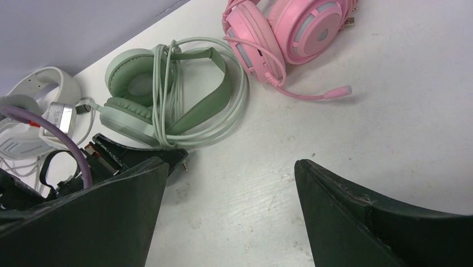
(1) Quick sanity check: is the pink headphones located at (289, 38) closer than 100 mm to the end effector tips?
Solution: No.
